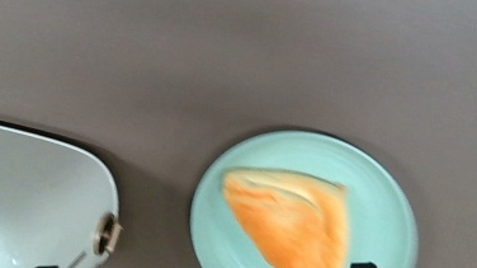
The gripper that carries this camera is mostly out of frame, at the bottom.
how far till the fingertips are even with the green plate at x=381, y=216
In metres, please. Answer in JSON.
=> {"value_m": 0.272}
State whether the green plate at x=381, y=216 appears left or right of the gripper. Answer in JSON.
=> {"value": "right"}
